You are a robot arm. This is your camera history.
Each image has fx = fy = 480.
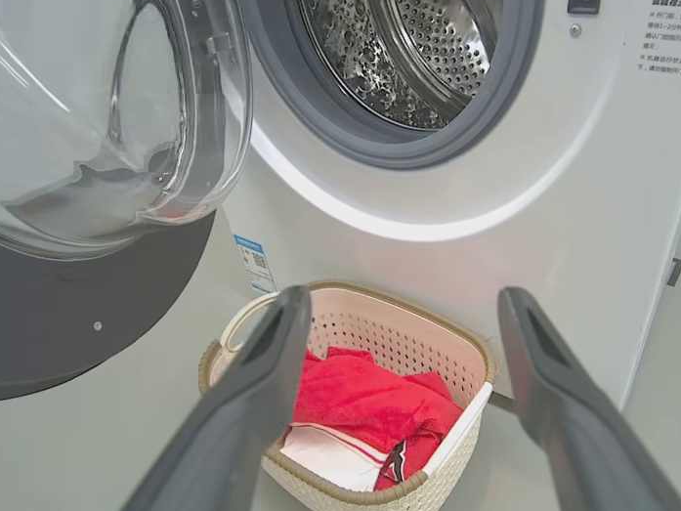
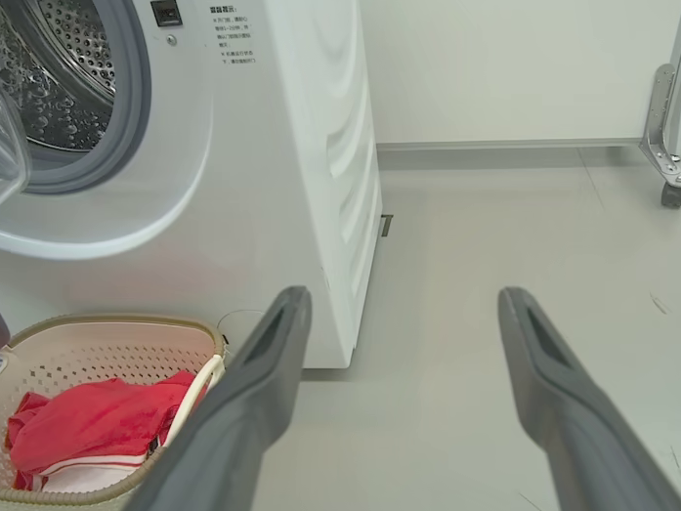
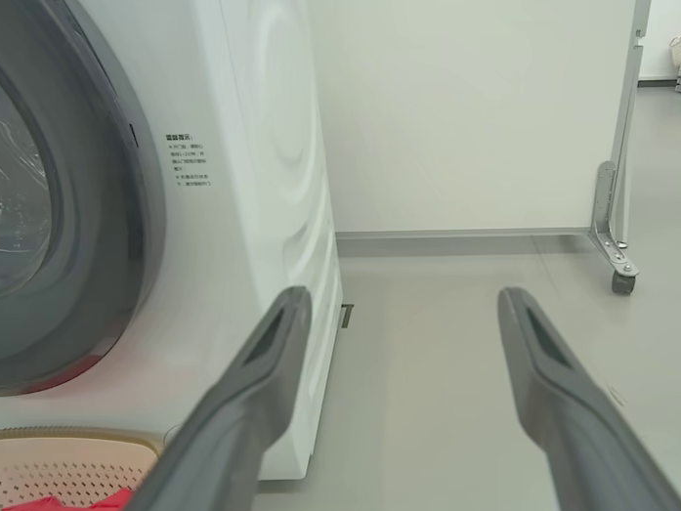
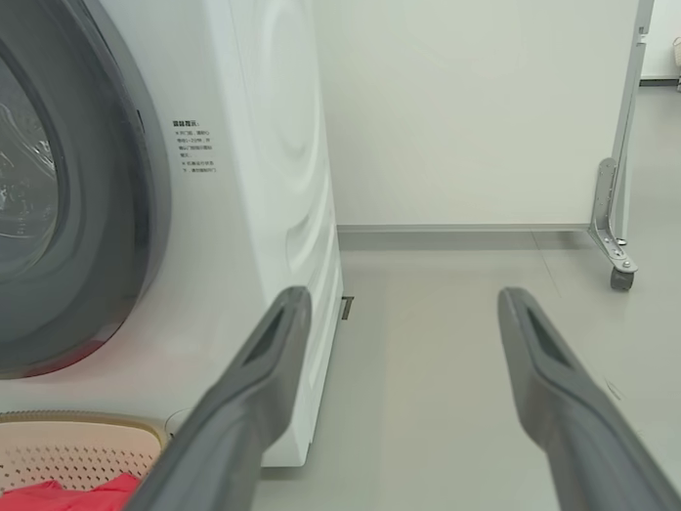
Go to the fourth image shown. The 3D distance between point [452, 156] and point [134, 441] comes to 80.4cm.
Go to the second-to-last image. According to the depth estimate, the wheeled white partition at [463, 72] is 95.4cm from the camera.
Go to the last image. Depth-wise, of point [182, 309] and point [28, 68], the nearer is point [28, 68].
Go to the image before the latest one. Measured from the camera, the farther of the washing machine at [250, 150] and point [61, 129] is the washing machine at [250, 150].
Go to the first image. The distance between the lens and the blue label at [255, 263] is 77.6cm.
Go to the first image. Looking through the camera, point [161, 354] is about 79.4cm away.
